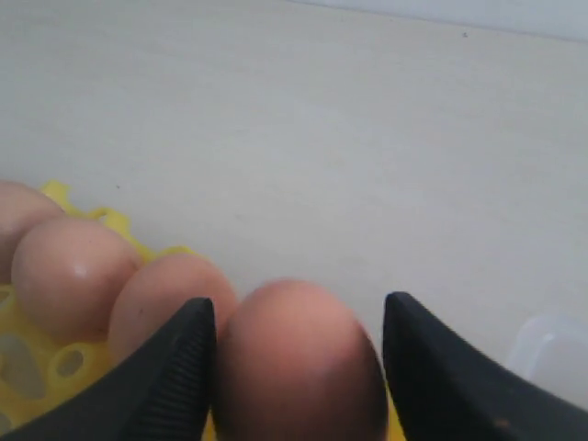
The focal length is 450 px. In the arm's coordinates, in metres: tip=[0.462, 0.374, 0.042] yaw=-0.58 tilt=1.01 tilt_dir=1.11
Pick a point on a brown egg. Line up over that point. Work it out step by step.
Brown egg: at (299, 372)
Where the gripper would land: (298, 329)
Offset right in the image ≈ 0.002 m
Offset up in the image ≈ -0.016 m
Image right, in the arm's axes = (cos(yaw), sin(yaw)) = (cos(-0.58), sin(-0.58)) = (0.836, -0.548)
Image up, in the arm's axes = (-sin(yaw), cos(yaw)) = (0.548, 0.836)
Move = offset right × image right + offset up × image up = 0.002 × (0.836, -0.548) + (-0.016) × (0.548, 0.836) = (-0.007, -0.014) m
Target = tip + move = (0.462, 0.374) + (-0.007, -0.014) = (0.455, 0.360) m
Distance to move = √((-0.007)² + (-0.014)²) = 0.016 m
Lined up to begin with (within 0.02 m)? 0.016 < 0.02, so yes
